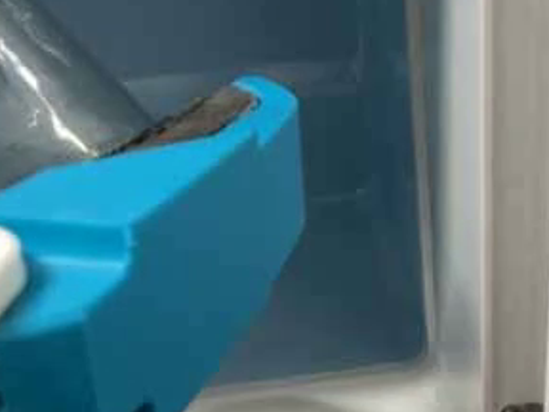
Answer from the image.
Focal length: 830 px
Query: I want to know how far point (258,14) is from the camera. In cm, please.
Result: Point (258,14) is at a depth of 36.3 cm.
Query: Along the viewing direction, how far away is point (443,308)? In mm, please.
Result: From the lens, point (443,308) is about 246 mm away.
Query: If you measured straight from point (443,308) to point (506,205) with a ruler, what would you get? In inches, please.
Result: distance from point (443,308) to point (506,205) is roughly 3.1 in
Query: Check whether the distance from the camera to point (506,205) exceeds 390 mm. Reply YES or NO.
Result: NO
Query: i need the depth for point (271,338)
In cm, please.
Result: The range from the camera to point (271,338) is 30.7 cm.
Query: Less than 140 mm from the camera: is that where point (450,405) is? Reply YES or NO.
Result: NO
